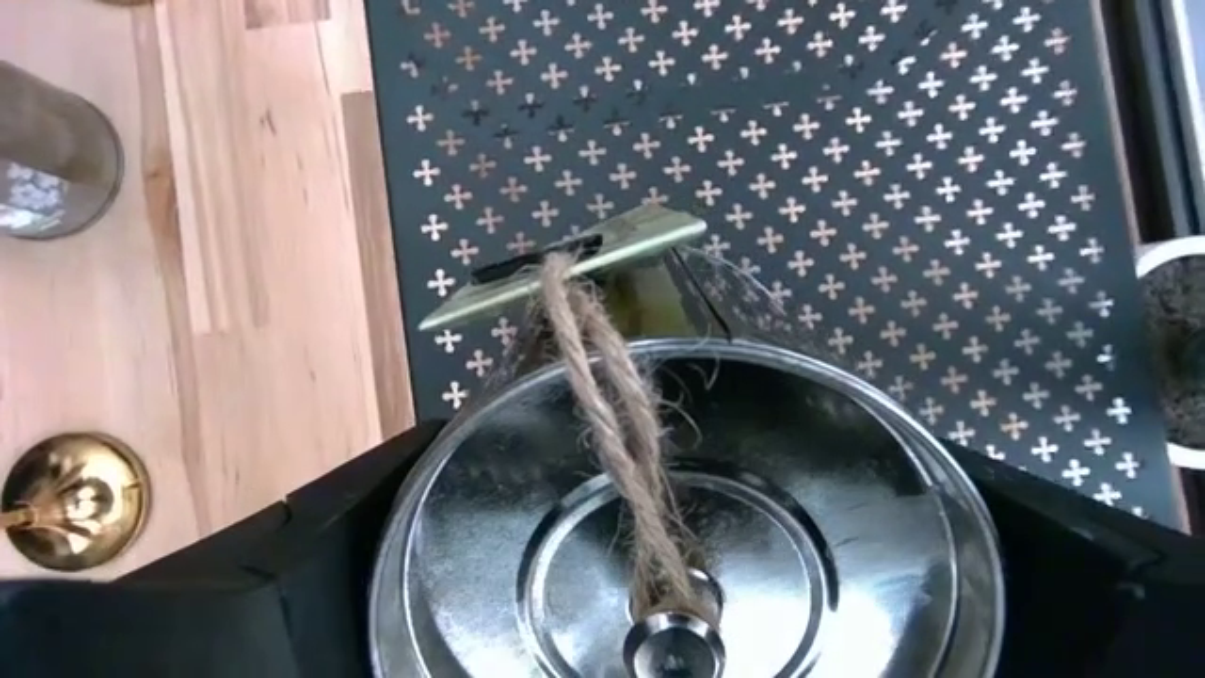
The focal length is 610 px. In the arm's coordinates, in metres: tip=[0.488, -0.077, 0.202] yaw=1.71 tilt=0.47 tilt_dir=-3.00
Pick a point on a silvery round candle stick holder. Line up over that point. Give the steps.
Silvery round candle stick holder: at (482, 547)
Spot straight below the gripper: (672, 442)
Gap right in the image ≈ -0.027 m
Gap up in the image ≈ -0.011 m
Image right, in the arm's axes = (cos(yaw), sin(yaw)) = (cos(1.71), sin(1.71)) = (-0.139, 0.990)
Image up, in the arm's axes = (-sin(yaw), cos(yaw)) = (-0.990, -0.139)
Move = gap right * image right + gap up * image up = -0.027 * (-0.139, 0.990) + (-0.011) * (-0.990, -0.139) = (0.015, -0.025) m
Target = tip + move = (0.488, -0.077) + (0.015, -0.025) = (0.503, -0.102) m
Distance to move = sqrt(0.015^2 + (-0.025)^2) = 0.029 m
Lined up to begin with (within 0.02 m)? 0.029 >= 0.02, so no
